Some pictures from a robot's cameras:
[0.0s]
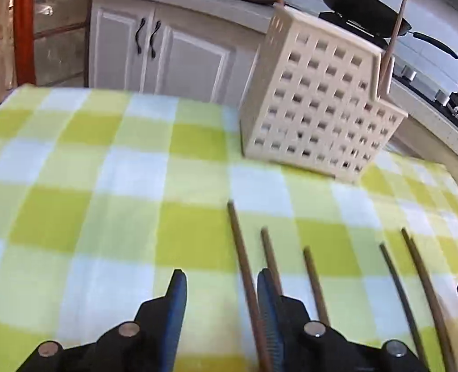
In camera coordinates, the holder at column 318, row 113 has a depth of 0.237 metres.
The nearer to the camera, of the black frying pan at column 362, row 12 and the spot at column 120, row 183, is the spot at column 120, row 183.
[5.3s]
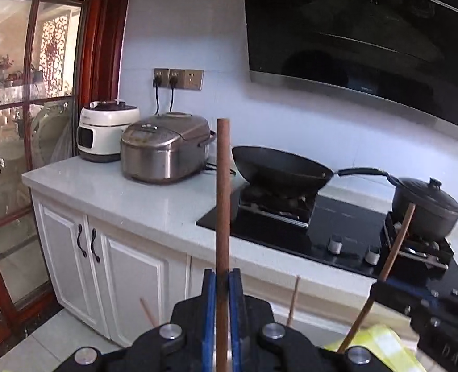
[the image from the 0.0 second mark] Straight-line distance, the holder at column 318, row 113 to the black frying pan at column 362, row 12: 0.588 metres.
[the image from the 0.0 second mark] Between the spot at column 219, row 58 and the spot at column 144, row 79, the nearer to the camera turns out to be the spot at column 219, row 58.
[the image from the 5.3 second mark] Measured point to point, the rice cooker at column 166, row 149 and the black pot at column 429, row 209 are 0.798 metres apart.
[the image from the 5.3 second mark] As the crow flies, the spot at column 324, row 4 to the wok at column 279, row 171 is 0.533 metres.
